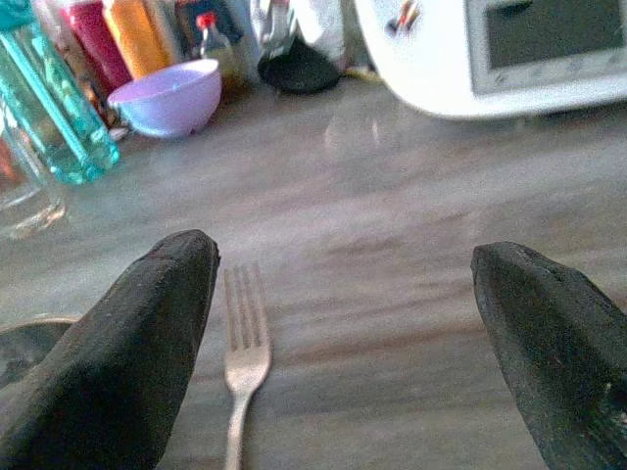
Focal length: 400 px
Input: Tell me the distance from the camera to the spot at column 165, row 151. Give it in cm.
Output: approx. 44.6 cm
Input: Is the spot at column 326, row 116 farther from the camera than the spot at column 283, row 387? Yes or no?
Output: yes
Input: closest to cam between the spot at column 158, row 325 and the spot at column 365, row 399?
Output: the spot at column 158, row 325
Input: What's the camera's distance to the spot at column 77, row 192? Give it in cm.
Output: approx. 41.5 cm
